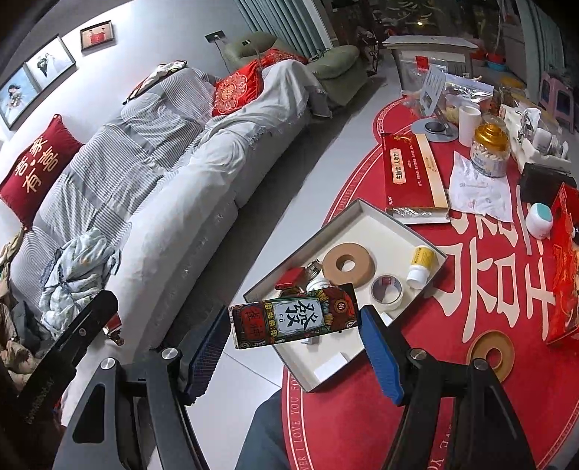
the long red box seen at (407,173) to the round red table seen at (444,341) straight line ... 34.0 centimeters.
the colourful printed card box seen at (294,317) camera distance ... 10.8 centimeters.
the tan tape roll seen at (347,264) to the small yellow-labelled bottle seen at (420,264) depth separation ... 8.7 centimeters.
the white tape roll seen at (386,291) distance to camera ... 32.6 centimeters.
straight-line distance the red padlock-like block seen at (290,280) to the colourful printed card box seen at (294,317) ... 25.3 centimeters.
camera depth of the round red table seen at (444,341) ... 24.5 centimeters.
